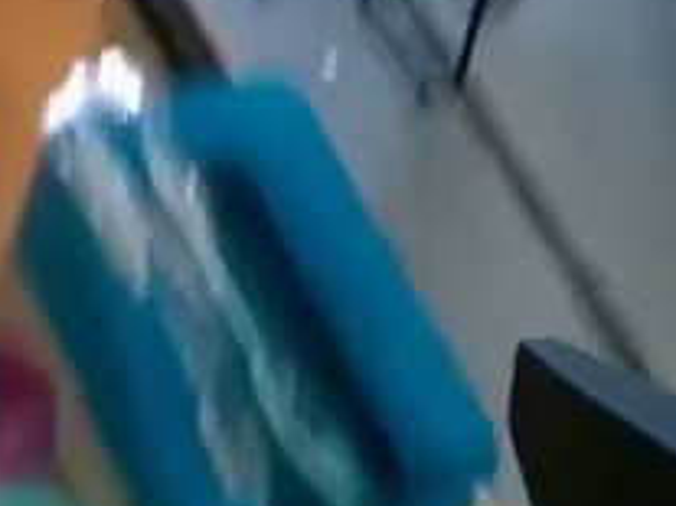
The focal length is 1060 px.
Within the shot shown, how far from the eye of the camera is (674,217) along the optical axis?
2.262m

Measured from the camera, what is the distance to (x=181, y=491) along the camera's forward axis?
1.166ft

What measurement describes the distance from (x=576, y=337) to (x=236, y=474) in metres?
1.591

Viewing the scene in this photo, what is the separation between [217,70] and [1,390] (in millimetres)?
208

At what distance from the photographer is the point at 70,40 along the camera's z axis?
16.04 inches

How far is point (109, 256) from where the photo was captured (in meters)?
0.366

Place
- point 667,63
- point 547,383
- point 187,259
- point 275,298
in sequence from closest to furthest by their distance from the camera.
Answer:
1. point 547,383
2. point 187,259
3. point 275,298
4. point 667,63

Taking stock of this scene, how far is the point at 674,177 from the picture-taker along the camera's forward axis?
7.636 ft

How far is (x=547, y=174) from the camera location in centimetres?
209.5

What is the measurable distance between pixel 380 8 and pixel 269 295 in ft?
5.491

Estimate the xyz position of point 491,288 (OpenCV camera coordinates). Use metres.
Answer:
(0.248, 0.059, 1.857)

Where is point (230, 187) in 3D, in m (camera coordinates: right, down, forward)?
(-0.049, -0.029, 0.467)

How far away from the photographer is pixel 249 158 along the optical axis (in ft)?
1.504

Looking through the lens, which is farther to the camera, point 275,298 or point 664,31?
point 664,31

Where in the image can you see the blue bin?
(272,318)

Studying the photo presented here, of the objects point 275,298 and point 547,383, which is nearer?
point 547,383

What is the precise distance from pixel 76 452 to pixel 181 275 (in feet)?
0.250

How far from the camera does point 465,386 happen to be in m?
0.420
